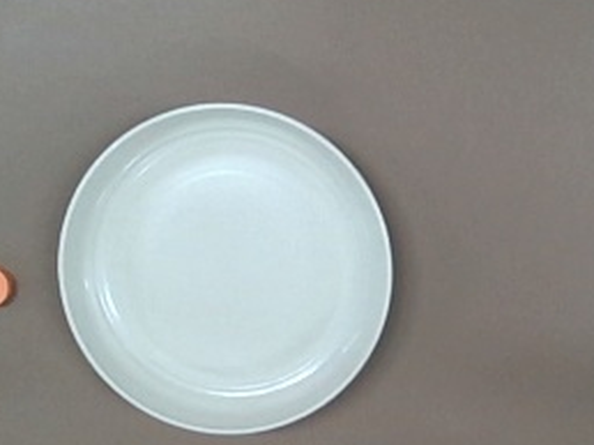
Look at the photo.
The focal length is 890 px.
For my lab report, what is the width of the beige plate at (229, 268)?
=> 19.8 centimetres.
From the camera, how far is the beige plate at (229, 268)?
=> 54.7 centimetres.
